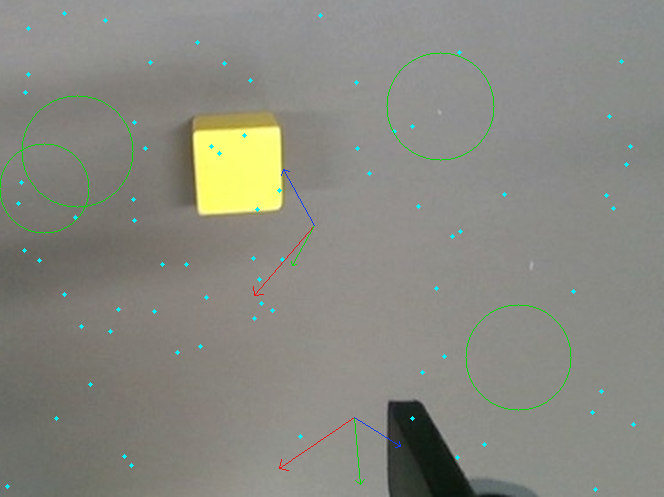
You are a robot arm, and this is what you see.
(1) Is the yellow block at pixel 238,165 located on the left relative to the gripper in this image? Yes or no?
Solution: no
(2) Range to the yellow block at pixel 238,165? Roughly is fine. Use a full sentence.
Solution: The distance from the camera to the yellow block at pixel 238,165 is 0.40 meters.
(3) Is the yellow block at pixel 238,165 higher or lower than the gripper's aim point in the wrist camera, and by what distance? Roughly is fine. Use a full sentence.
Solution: On the wrist cam picture, the yellow block at pixel 238,165 is away from where the fingers aim, vertically, by 0.03 meters up.
